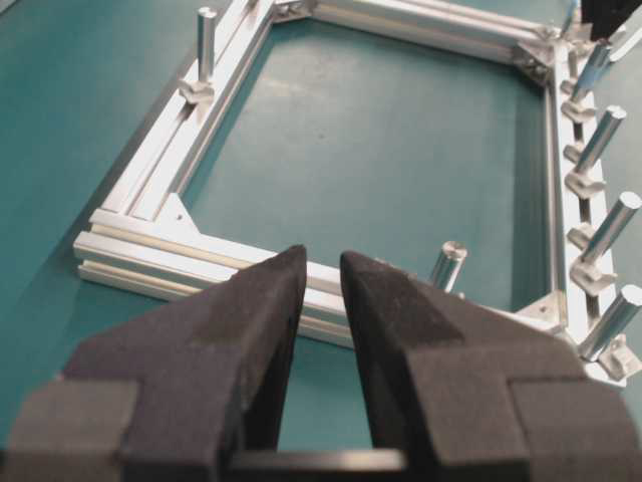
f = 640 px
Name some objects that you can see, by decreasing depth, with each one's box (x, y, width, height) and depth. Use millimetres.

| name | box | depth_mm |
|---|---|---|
| metal rod | [571, 40, 40, 62] | 460 |
| metal rod | [198, 7, 19, 76] | 415 |
| metal rod | [575, 105, 52, 69] | 400 |
| aluminum profile frame | [74, 0, 542, 346] | 362 |
| metal rod | [582, 192, 60, 72] | 345 |
| metal rod | [430, 241, 37, 51] | 305 |
| metal rod | [578, 285, 64, 77] | 304 |

